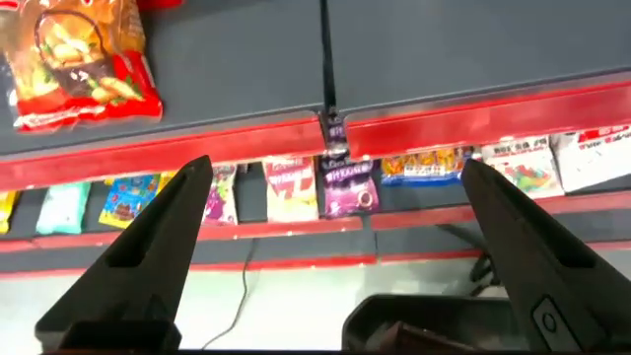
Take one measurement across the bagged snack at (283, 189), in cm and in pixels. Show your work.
Physical size ≈ 10.4 cm
Edge pixels: (267, 191), (314, 187)
Size in pixels = √((314 − 267)² + (191 − 187)²) = 47 px
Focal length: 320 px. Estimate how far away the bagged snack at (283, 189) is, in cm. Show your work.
Depth = focal length × physical size / size in pixels = 320 × 10.4 / 47 = 70.8 cm
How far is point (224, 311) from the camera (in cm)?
112.5
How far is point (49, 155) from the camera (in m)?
0.345
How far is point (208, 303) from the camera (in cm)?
114.0
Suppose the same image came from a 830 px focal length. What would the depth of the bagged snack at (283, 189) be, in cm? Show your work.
Depth = focal length × physical size / size in pixels = 830 × 10.4 / 47 = 183.7 cm
